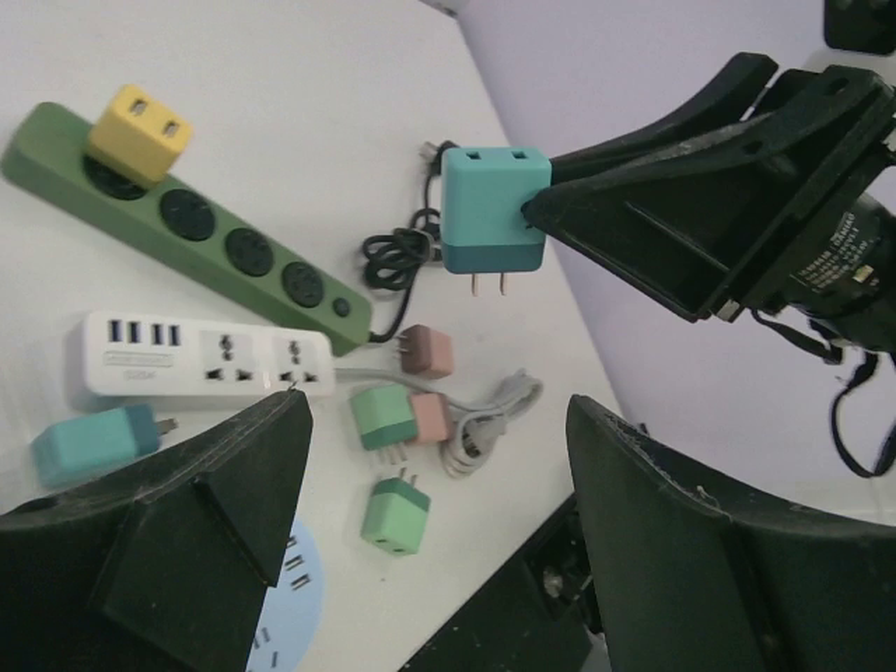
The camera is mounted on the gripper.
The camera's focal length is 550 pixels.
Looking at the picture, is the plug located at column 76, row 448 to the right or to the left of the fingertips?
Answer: left
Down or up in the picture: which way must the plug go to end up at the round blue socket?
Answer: down
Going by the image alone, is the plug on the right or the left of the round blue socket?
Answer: left
